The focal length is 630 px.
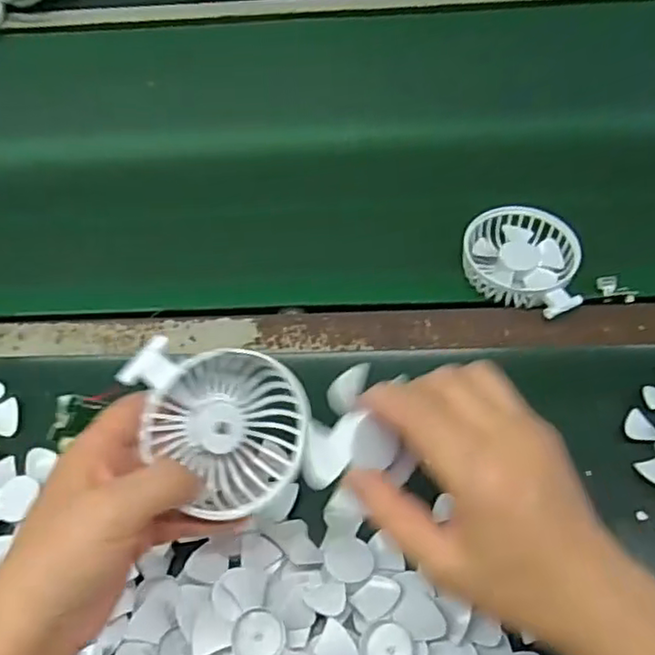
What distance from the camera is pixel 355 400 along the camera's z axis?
1.025 feet

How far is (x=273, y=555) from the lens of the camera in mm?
414

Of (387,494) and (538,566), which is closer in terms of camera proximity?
(538,566)

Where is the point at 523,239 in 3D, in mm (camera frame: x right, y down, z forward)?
(170, -76, 549)

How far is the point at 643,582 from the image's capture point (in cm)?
28.1

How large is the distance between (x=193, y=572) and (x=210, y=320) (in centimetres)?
21.1

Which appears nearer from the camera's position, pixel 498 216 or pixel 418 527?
pixel 418 527

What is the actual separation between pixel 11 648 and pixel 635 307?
482 millimetres

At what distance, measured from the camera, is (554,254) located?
53.8 centimetres

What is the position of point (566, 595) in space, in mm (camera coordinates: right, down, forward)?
(98, 110, 260)

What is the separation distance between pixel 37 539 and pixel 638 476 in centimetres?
38.5

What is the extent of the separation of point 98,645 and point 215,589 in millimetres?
81

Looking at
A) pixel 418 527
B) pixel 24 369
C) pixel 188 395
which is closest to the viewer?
pixel 418 527

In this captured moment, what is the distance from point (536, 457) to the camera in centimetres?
27.0

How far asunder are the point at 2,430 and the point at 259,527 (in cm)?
21.5

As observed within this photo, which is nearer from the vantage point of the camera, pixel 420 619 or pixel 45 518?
pixel 45 518

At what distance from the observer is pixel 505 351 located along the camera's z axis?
49.4 centimetres

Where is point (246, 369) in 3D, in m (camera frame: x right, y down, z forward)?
(-0.047, 0.025, 0.370)

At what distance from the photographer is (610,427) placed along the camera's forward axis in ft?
1.523

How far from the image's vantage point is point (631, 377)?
0.479 m

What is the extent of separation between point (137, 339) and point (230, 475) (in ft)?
0.665

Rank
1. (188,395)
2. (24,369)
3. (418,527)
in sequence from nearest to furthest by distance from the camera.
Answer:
(418,527)
(188,395)
(24,369)

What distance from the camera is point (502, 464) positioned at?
10.35 inches
